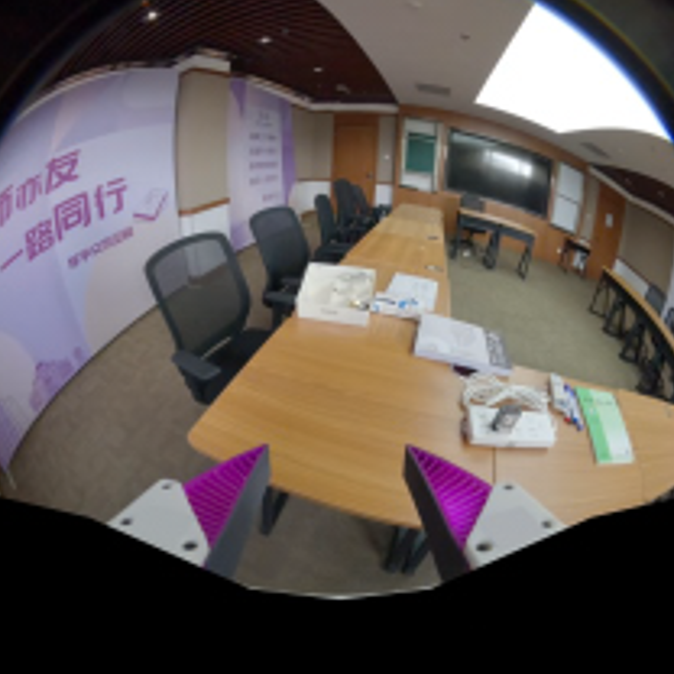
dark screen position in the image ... column 494, row 170
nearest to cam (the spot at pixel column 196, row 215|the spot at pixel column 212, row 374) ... spot at pixel column 212, row 374
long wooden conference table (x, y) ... column 335, row 387
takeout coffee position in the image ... not in the image
